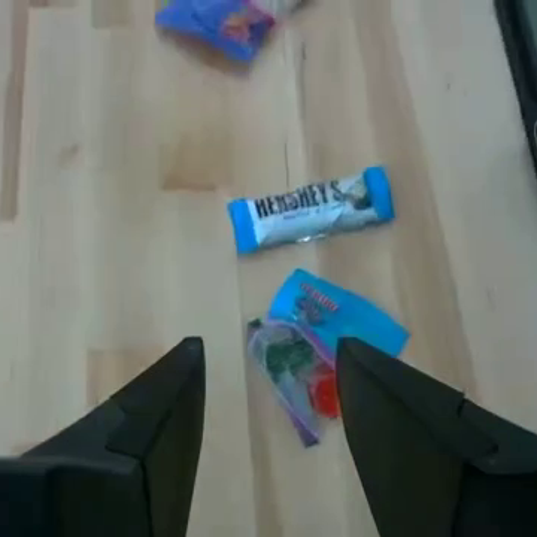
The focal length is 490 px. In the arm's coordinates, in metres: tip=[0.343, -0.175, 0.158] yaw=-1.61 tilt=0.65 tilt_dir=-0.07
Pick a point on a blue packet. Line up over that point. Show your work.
Blue packet: at (321, 322)
Going straight down, the gripper lands at: (241, 396)
Offset right in the image ≈ 0.043 m
Offset up in the image ≈ 0.038 m
Image right, in the arm's axes = (cos(yaw), sin(yaw)) = (cos(-1.61), sin(-1.61)) = (-0.039, -0.999)
Image up, in the arm's axes = (-sin(yaw), cos(yaw)) = (0.999, -0.039)
Move = offset right * image right + offset up * image up = 0.043 * (-0.039, -0.999) + 0.038 * (0.999, -0.039) = (0.036, -0.044) m
New position = tip + move = (0.343, -0.175) + (0.036, -0.044) = (0.379, -0.219) m
Distance to move = sqrt(0.036^2 + (-0.044)^2) = 0.057 m
Lined up already (within 0.02 m)? 0.057 >= 0.02, so no
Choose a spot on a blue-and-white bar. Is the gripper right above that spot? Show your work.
Blue-and-white bar: at (311, 212)
Going straight down, the gripper lands at: (241, 396)
Offset right in the image ≈ 0.040 m
Offset up in the image ≈ 0.101 m
Image right, in the arm's axes = (cos(yaw), sin(yaw)) = (cos(-1.61), sin(-1.61)) = (-0.039, -0.999)
Image up, in the arm's axes = (-sin(yaw), cos(yaw)) = (0.999, -0.039)
Move = offset right * image right + offset up * image up = 0.040 * (-0.039, -0.999) + 0.101 * (0.999, -0.039) = (0.099, -0.044) m
New position = tip + move = (0.343, -0.175) + (0.099, -0.044) = (0.442, -0.219) m
Distance to move = sqrt(0.099^2 + (-0.044)^2) = 0.108 m
Lined up (within 0.02 m)? 0.108 >= 0.02, so no
